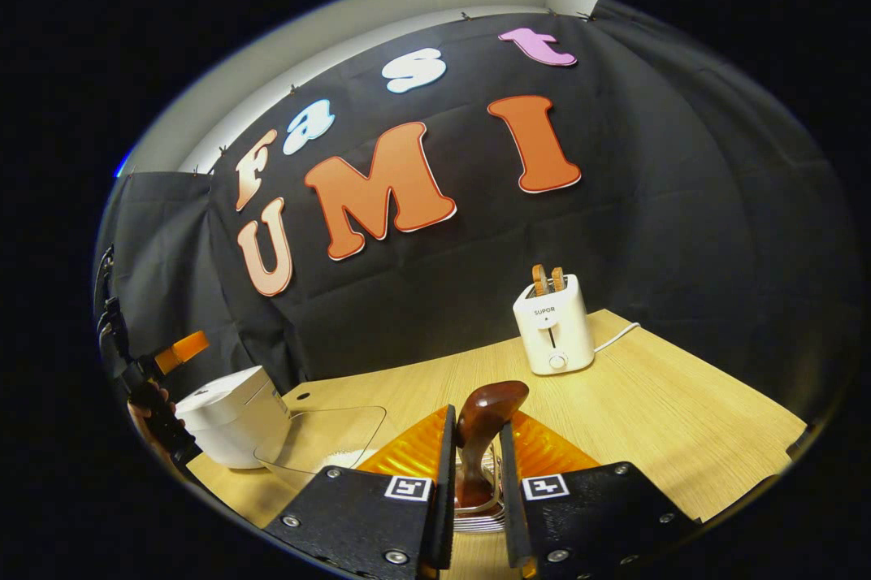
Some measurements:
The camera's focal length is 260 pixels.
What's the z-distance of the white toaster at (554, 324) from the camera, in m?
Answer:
Roughly 0.399 meters
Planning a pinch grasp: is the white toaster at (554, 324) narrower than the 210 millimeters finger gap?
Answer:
Yes
